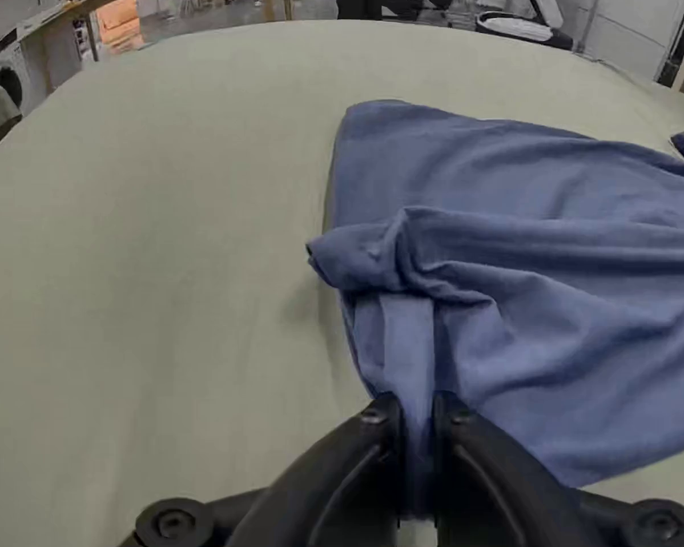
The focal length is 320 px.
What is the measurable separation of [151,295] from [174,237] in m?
0.044

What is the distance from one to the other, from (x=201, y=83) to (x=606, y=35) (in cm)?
326.0

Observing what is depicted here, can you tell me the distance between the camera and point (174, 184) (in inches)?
9.18

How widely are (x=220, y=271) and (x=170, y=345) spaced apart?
1.91 inches

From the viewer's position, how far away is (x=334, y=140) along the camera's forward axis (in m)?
0.254

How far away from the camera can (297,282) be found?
16.8 cm

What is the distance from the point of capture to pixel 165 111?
0.336 metres

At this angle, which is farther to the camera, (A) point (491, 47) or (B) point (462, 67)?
(A) point (491, 47)

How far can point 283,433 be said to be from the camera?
0.123 metres

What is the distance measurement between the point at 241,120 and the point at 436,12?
4300mm

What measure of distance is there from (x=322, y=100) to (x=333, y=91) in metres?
0.026

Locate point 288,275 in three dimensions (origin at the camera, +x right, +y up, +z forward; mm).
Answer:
(-28, -1, 171)

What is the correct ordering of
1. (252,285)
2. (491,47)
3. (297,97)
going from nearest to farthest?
(252,285), (297,97), (491,47)

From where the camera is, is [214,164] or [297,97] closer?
[214,164]

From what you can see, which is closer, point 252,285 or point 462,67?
point 252,285

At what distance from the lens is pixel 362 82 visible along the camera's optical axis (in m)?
0.343

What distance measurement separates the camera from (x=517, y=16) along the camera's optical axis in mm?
1594

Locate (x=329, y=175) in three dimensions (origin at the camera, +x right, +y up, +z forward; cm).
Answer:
(-1.0, 6.7, 21.9)

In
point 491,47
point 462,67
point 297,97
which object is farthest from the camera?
point 491,47

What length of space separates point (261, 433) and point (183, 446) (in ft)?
0.122

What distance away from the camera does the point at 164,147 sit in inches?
10.83

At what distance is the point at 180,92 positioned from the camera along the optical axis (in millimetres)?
374

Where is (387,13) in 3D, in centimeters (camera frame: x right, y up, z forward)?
(31.5, 264.1, 259.0)
